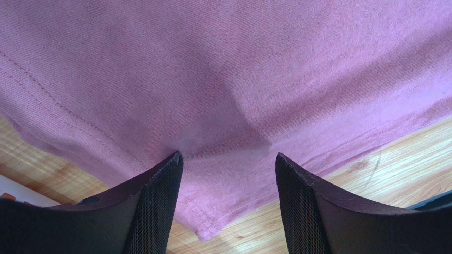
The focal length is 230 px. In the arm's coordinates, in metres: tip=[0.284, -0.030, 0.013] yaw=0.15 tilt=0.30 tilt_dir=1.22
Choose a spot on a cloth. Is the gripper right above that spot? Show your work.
Cloth: at (231, 81)
Where the gripper would land: (226, 151)
Error right in the image ≈ 0.003 m
Error up in the image ≈ 0.050 m
Image right, in the arm's axes = (cos(yaw), sin(yaw)) = (cos(0.15), sin(0.15)) = (0.989, 0.149)
Image up, in the arm's axes = (-sin(yaw), cos(yaw)) = (-0.149, 0.989)
Move = error right · image right + error up · image up = 0.003 · (0.989, 0.149) + 0.050 · (-0.149, 0.989) = (-0.004, 0.050) m
New position = tip + move = (0.284, -0.030) + (-0.004, 0.050) = (0.280, 0.020) m
Length of the move = √((-0.004)² + 0.050²) = 0.050 m
Lined up (within 0.02 m)? 0.050 ≥ 0.02, so no
